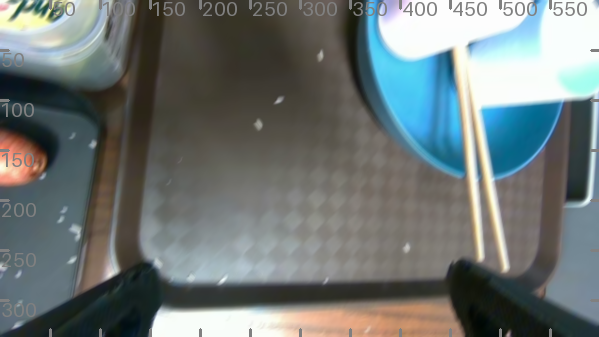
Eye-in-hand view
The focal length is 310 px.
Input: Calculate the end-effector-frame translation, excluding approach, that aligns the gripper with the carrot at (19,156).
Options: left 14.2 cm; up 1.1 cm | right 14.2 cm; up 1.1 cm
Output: left 14.2 cm; up 1.1 cm
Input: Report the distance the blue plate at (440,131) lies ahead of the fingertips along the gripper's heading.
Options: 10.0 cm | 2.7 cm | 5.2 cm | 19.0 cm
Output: 19.0 cm
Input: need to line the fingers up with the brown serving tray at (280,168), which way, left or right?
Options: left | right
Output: left
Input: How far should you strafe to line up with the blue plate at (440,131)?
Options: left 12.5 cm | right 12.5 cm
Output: right 12.5 cm
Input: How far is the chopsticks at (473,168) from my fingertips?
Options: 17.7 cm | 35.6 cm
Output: 17.7 cm
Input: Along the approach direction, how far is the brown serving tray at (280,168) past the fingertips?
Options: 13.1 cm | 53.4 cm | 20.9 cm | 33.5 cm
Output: 13.1 cm
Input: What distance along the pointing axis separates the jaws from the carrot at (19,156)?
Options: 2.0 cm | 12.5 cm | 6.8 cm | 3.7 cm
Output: 6.8 cm
